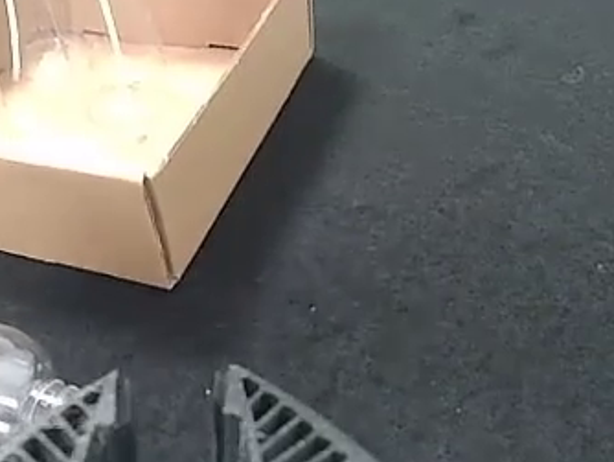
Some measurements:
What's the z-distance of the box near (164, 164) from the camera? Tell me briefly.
Maybe 24.3 centimetres.
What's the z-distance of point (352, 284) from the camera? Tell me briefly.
Maybe 26.8 centimetres.
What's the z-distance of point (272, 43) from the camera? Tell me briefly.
Maybe 30.8 centimetres.
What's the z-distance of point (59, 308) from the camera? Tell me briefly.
Maybe 27.0 centimetres.
